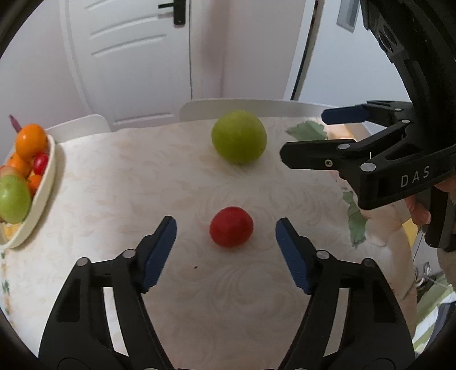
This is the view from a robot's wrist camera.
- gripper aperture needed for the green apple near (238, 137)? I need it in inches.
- roughly 2.1 in
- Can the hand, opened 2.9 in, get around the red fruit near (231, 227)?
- yes
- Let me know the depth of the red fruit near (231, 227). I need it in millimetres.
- roughly 119 mm
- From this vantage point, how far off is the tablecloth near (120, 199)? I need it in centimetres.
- roughly 14.8 cm
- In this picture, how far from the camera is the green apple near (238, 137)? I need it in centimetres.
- roughly 15.4 cm
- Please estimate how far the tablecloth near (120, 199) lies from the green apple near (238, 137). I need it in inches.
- roughly 5.1 in
